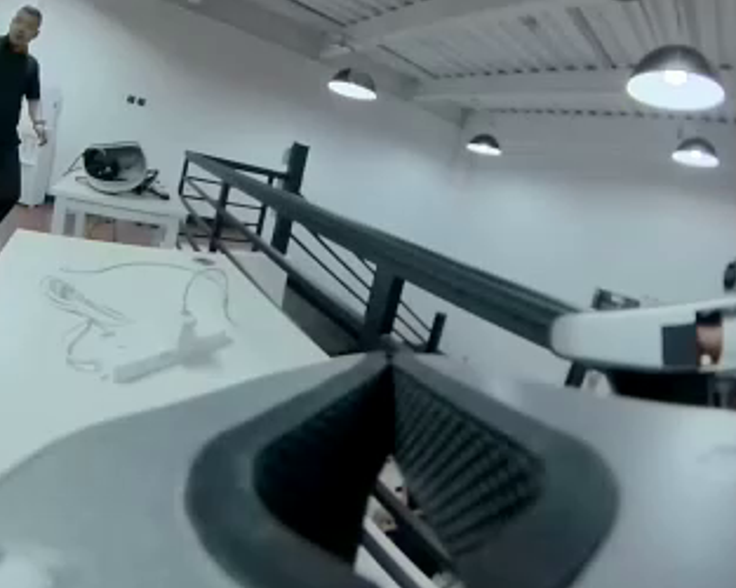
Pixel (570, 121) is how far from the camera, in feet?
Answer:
13.4 feet
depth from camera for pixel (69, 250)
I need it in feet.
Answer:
2.3 feet
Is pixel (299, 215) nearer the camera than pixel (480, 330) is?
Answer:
yes
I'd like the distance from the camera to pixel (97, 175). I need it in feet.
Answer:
4.4 feet
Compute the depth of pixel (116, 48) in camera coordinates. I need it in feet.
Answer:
8.3 feet
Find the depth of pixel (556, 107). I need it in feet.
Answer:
13.3 feet
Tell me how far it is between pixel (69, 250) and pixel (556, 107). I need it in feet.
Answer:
17.4 feet
